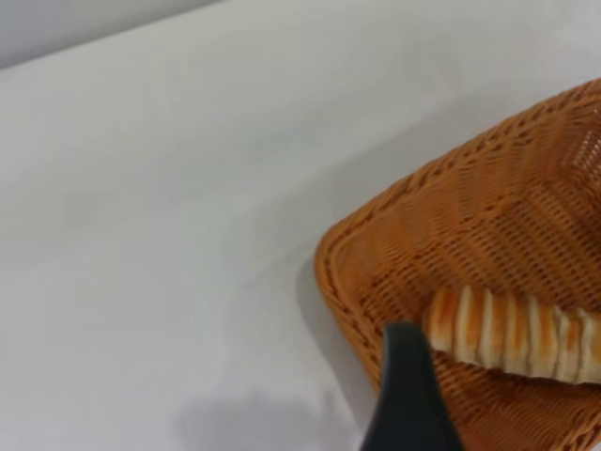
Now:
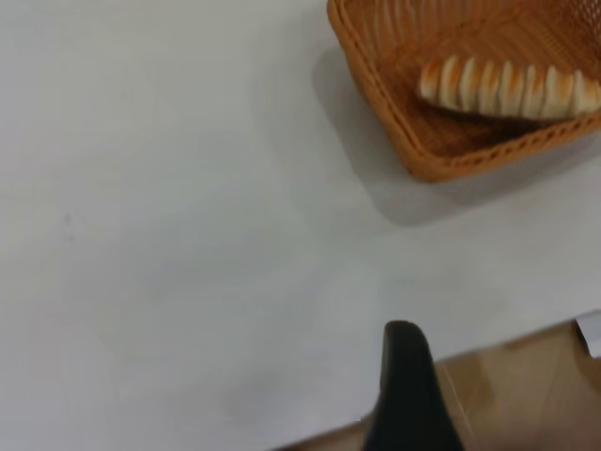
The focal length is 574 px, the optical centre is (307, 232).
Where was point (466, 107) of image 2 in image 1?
[488, 366]
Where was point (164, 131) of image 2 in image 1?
[124, 394]
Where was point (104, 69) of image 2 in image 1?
[42, 312]
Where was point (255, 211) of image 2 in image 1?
out of view
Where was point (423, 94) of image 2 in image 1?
[435, 347]
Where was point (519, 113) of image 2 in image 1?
[553, 376]
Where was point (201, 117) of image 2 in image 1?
[167, 369]
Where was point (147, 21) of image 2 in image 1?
[90, 236]
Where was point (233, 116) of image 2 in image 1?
[206, 361]
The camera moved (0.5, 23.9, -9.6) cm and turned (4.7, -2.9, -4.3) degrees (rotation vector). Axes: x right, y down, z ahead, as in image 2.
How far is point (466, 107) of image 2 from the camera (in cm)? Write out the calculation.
Match in image 1: (488, 366)
Lens distortion: small
Corrected for the turn = (488, 366) rotated by (-4.7, 2.9, 4.3) degrees = (512, 435)
Disparity in y = 435 - 107 = 328 px
Pixels from centre = 435 - 232 = 203 px
Depth = (focal length * move down - pixels from centre * move ahead) / disparity = (574 * 23.9 - 203 * (-9.6)) / 328 = (13718.6 - (-1948.8)) / 328 = 15667.4 / 328 = 47.8 cm
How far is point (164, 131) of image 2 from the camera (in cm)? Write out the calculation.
Match in image 1: (124, 394)
Lens distortion: small
Corrected for the turn = (124, 394) rotated by (-4.7, 2.9, 4.3) degrees = (138, 430)
Disparity in y = 430 - 131 = 299 px
Pixels from centre = 430 - 232 = 198 px
Depth = (focal length * move down - pixels from centre * move ahead) / disparity = (574 * 23.9 - 198 * (-9.6)) / 299 = (13718.6 - (-1900.8)) / 299 = 15619.4 / 299 = 52.2 cm
